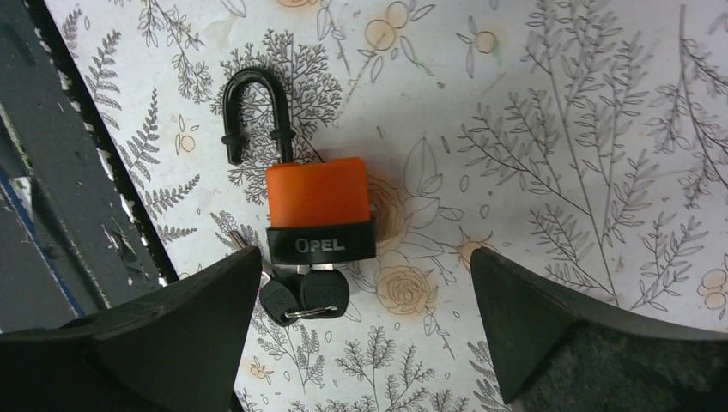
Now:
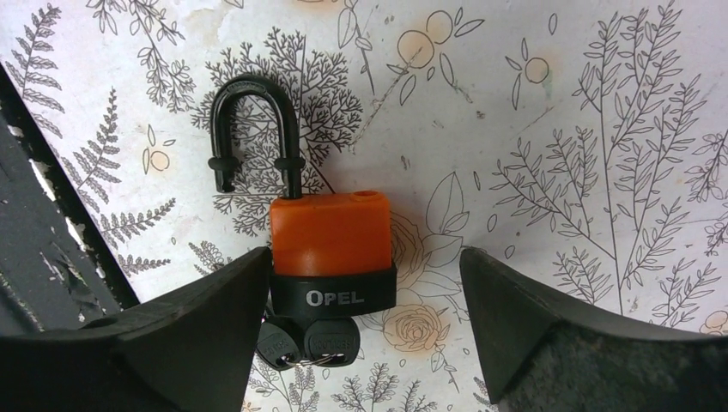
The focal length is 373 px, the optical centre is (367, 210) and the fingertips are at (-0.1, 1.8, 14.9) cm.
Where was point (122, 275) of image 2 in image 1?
[160, 243]
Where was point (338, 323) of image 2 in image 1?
[328, 274]
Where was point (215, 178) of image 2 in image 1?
[227, 152]
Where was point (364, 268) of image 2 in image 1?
[344, 219]
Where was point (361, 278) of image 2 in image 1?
[342, 228]
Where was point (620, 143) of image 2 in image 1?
[574, 101]
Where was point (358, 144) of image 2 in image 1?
[340, 119]
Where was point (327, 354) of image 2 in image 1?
[321, 307]
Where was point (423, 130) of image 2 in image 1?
[393, 102]
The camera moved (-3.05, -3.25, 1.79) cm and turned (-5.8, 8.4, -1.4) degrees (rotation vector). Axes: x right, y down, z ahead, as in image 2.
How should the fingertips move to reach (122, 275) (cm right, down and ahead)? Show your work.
In image 1: (160, 243)
Lens distortion: small
Without the rotation = (160, 243) rotated by (5.8, -8.4, 1.4) degrees = (82, 200)
Shift in y = 200 - 275 = -75 px
Pixels from centre = 200 - 210 = -10 px
Depth = (focal length * move down - pixels from centre * move ahead) / shift = (373 * (-3.25) - (-10) * 1.79) / (-75) = (-1212.25 - (-17.9)) / (-75) = -1194.35 / (-75) = 15.9 cm
Right of the camera ≈ -10.6 cm
Down from the camera ≈ 2.8 cm
From the fingertips = (right, down, depth) - fingertips = (-10.6, 2.8, 15.9) - (-0.1, 1.8, 14.9) = (-10.5, 1.0, 1.0) cm
Would closing now pinch that exact spot? no
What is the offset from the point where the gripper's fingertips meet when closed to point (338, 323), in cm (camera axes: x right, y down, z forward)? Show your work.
In image 1: (328, 274)
Lens distortion: small
Without the rotation = (328, 274) rotated by (5.8, -8.4, 1.4) degrees = (271, 235)
Shift in y = 235 - 323 = -88 px
Pixels from centre = 235 - 210 = 25 px
Depth = (focal length * move down - pixels from centre * move ahead) / shift = (373 * (-3.25) - 25 * 1.79) / (-88) = (-1212.25 - 44.75) / (-88) = -1257 / (-88) = 14.3 cm
Right of the camera = (x - centre x) * depth / focal length = (338 - 367) * 14.3 / 373 = -1.1 cm
Down from the camera = (y - centre y) * depth / focal length = (323 - 210) * 14.3 / 373 = 4.3 cm
From the fingertips = (right, down, depth) - fingertips = (-1.1, 4.3, 14.3) - (-0.1, 1.8, 14.9) = (-1.0, 2.5, -0.6) cm
Would closing now pinch that exact spot? maybe
